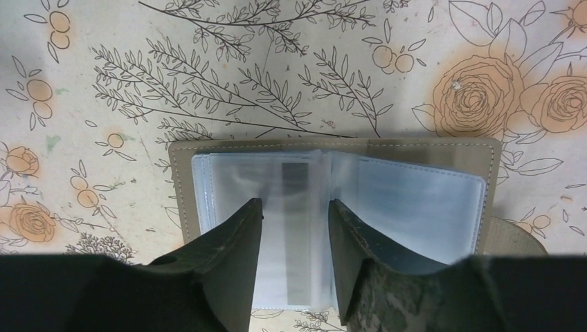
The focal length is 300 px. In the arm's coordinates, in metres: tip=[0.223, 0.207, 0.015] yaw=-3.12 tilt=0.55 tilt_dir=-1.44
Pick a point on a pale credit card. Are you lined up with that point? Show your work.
Pale credit card: pixel (293, 181)
Where the gripper would land: (295, 201)
Offset right in the image ≈ -0.001 m
Offset up in the image ≈ 0.011 m
Image right, in the arm's axes = (cos(yaw), sin(yaw)) = (cos(-3.12), sin(-3.12)) = (-1.000, -0.022)
Image up, in the arm's axes = (-sin(yaw), cos(yaw)) = (0.022, -1.000)
Move = offset right × image right + offset up × image up = -0.001 × (-1.000, -0.022) + 0.011 × (0.022, -1.000) = (0.001, -0.011) m
New position = tip + move = (0.223, 0.207) + (0.001, -0.011) = (0.224, 0.196) m
Length of the move = √(0.001² + (-0.011)²) = 0.011 m
Lined up (within 0.02 m)? 0.011 < 0.02, so yes
